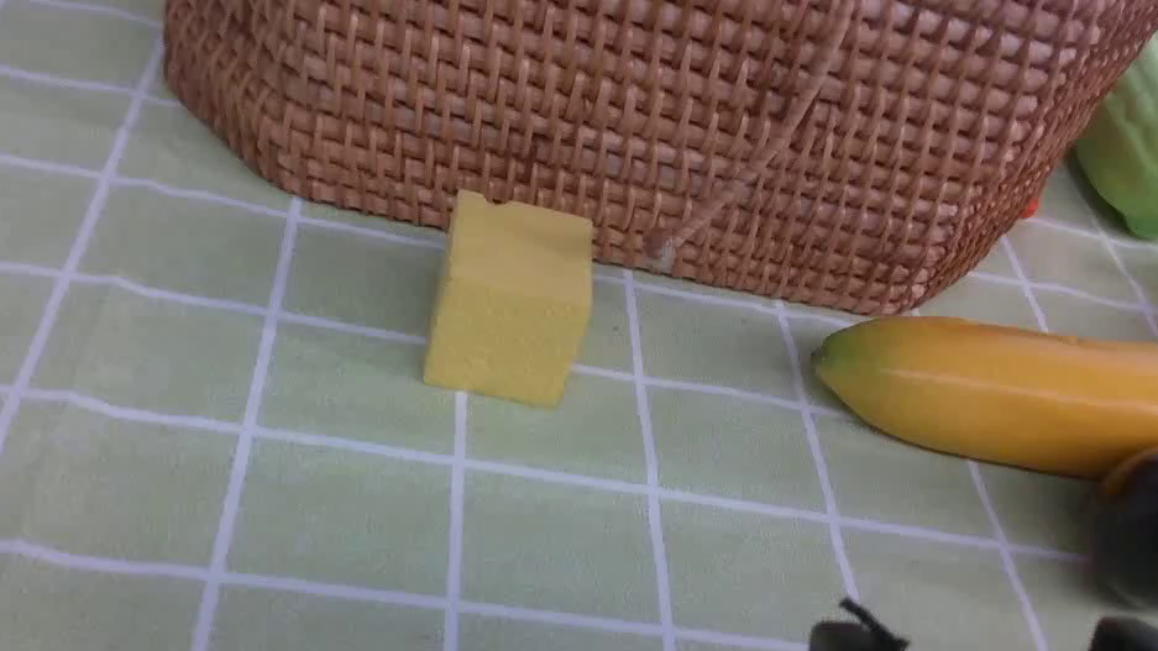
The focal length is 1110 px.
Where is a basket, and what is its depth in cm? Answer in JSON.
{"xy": [798, 122], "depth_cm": 27.7}
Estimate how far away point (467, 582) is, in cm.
23.0
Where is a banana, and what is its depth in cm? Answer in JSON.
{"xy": [1052, 403], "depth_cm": 28.2}
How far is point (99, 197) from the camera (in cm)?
27.5
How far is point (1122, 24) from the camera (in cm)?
27.5
